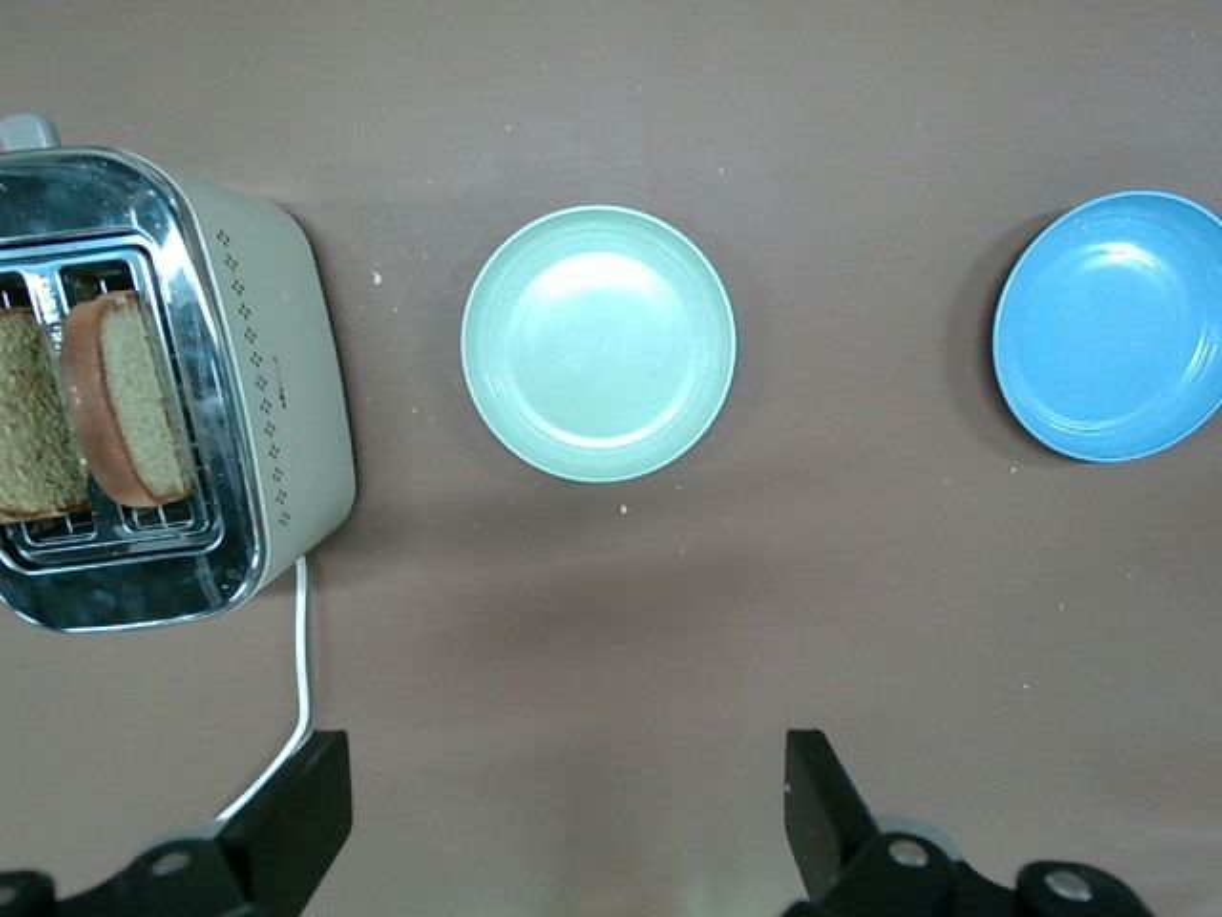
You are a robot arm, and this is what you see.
Q: how wide would u say the mint-green plate at pixel (598,342) is
I need it in mm. A rough figure will do. Use a full sentence.
A: The mint-green plate at pixel (598,342) is roughly 199 millimetres across.
Q: What's the spatial distance between the mint-green plate at pixel (598,342) and the blue plate at pixel (1112,325)? I need it in mm. A rough figure will do. Use a full sentence.
A: The real-world distance between the mint-green plate at pixel (598,342) and the blue plate at pixel (1112,325) is approximately 393 millimetres.
Q: Which is nearest the camera out of the toaster and the mint-green plate at pixel (598,342)? Use a full sentence.
A: In the comparison between the toaster and the mint-green plate at pixel (598,342), the closer to the camera is the toaster.
